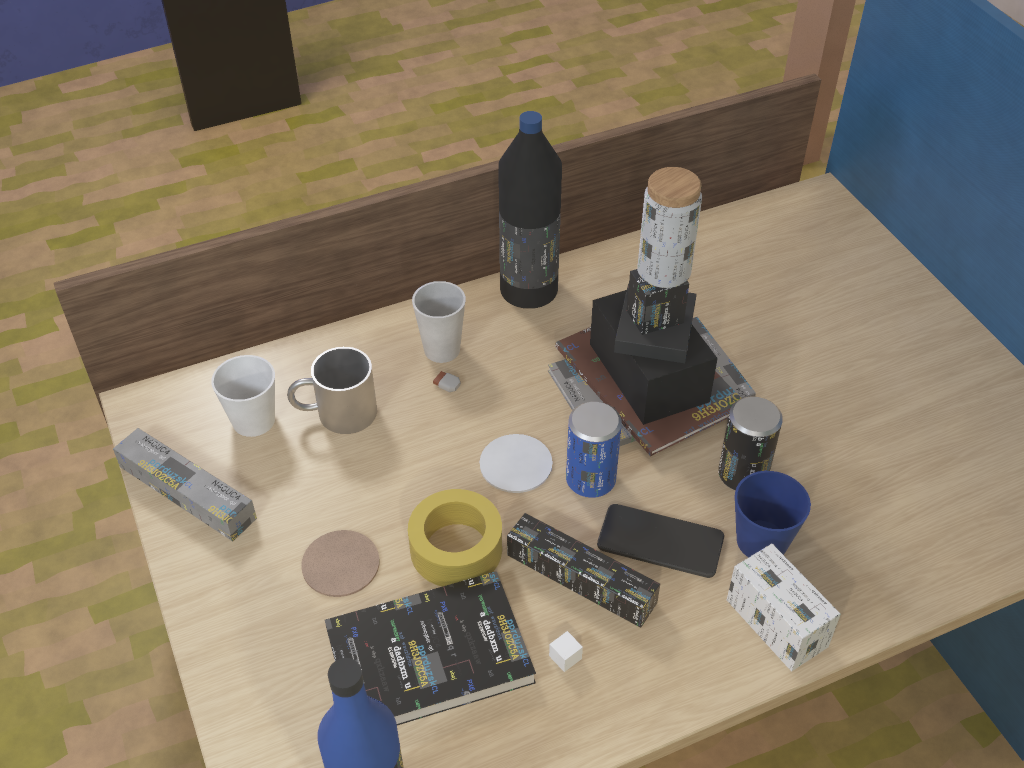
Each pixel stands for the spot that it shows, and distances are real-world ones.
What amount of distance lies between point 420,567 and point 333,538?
126 mm

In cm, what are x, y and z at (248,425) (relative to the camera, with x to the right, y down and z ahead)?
(-35.3, 5.6, 161.9)

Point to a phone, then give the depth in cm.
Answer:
(661, 540), 151.6 cm

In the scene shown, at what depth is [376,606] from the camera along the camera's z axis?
1.436 metres

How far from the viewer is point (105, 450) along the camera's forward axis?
2.494 metres

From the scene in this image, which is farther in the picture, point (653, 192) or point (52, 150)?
point (52, 150)

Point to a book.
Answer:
(436, 648)

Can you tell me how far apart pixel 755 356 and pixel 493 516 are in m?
0.492

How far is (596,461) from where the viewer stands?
1.510 m

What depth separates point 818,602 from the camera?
54.23 inches

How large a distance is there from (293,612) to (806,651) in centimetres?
60.6

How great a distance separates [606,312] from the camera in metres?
1.643

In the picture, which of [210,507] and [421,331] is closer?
[210,507]

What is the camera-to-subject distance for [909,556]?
4.950 feet

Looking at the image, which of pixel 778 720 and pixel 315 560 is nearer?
pixel 315 560

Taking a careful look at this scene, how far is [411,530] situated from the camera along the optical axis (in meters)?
1.479

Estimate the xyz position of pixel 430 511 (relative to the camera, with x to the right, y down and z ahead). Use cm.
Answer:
(-10.1, 15.8, 149.8)

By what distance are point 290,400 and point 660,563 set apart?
0.537 metres

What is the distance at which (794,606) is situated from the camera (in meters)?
1.374
